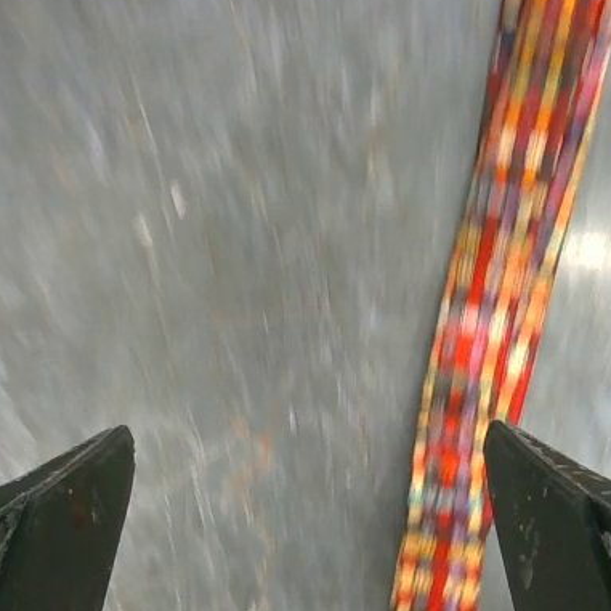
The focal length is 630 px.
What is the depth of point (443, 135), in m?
0.30
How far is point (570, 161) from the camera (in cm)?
28.4
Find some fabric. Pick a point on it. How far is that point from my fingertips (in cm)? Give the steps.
Where the fingertips would meet: at (308, 442), depth ≈ 14.9 cm
Fabric: at (557, 20), depth ≈ 28.6 cm
Forward = object depth − fingertip depth = 28.6 − 14.9 = 13.7 cm
Right of the fingertips ≈ 11.2 cm
Down from the fingertips ≈ -17.6 cm
Distance = √(forward² + right² + down²) = √(13.7² + 11.2² + (-17.6)²) = 25.0 cm
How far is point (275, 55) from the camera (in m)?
0.31
